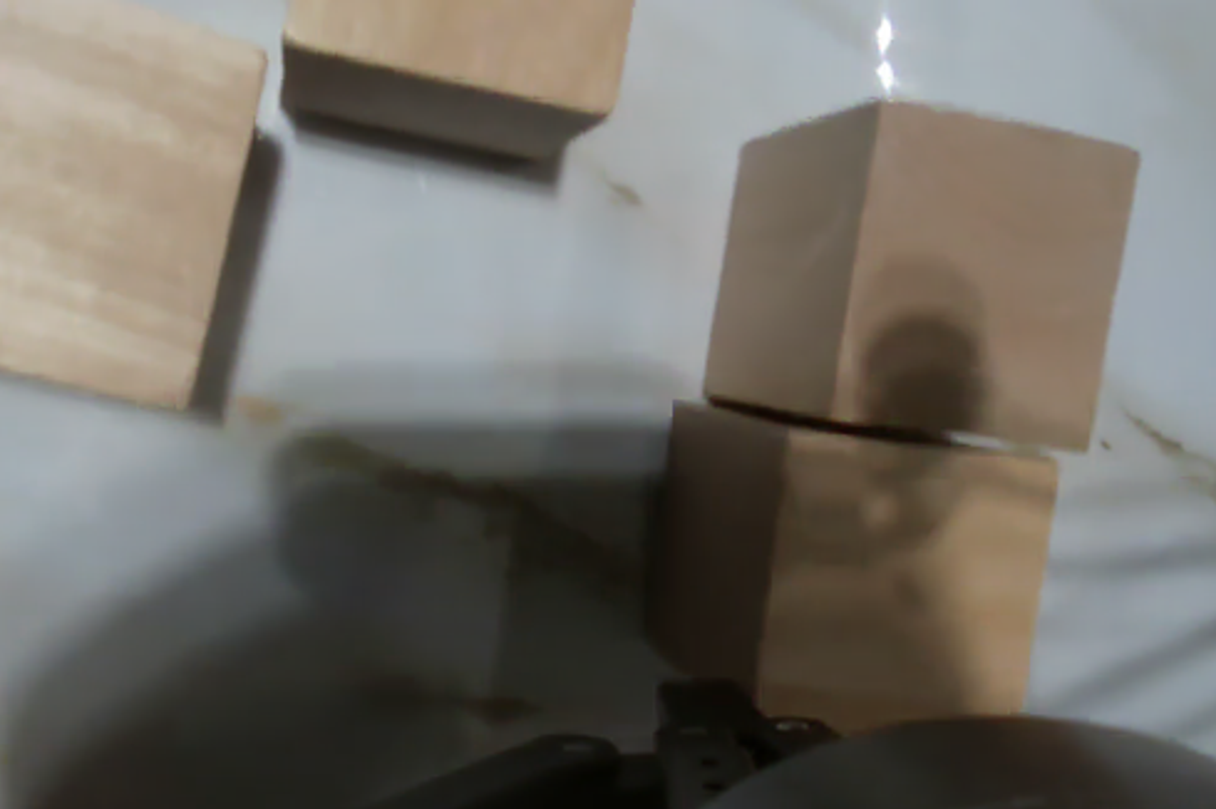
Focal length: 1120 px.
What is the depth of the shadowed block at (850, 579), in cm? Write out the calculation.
True size ≈ 7.9 cm
Edge pixels: (660, 549), (1035, 609)
Size in pixels = √((1035 - 660)² + (609 - 549)²) = 380 px
Distance = focal length × true size / size in pixels = 1120 × 7.9 / 380 = 23.3 cm
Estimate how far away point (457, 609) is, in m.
0.259
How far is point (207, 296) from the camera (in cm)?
18.2
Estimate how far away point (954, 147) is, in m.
0.209
